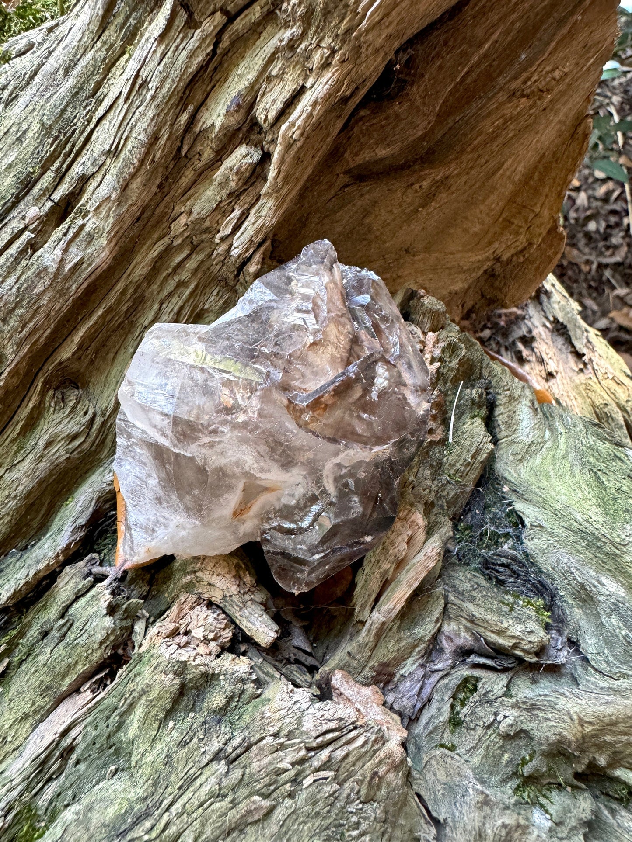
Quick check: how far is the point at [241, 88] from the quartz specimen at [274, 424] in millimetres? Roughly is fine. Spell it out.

eighty millimetres

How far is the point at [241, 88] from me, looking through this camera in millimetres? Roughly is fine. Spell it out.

one hundred seventy millimetres

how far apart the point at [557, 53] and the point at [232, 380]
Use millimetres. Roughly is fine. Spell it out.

one hundred thirty millimetres

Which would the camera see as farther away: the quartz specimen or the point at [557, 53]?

the point at [557, 53]

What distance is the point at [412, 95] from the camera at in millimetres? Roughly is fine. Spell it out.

one hundred ninety millimetres

